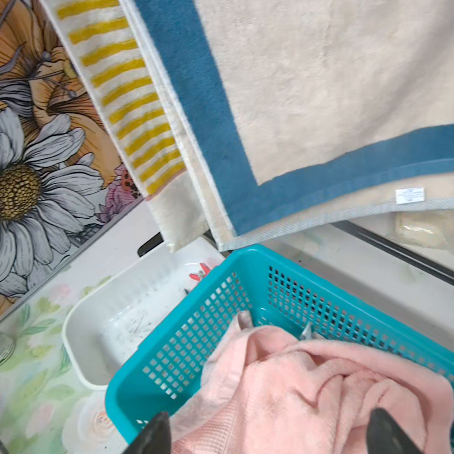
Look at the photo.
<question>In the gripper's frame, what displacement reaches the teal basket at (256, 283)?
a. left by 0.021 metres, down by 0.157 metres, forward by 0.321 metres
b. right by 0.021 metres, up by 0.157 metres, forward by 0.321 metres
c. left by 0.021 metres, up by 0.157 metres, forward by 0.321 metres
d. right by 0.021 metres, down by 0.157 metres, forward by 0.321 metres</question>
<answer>a</answer>
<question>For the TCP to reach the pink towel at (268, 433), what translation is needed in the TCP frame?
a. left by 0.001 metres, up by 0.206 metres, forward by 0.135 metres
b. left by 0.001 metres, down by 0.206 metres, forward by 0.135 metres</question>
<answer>b</answer>
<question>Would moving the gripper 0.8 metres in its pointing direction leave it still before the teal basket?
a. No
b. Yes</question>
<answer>a</answer>
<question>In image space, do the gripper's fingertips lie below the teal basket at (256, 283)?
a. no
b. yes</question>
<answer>b</answer>
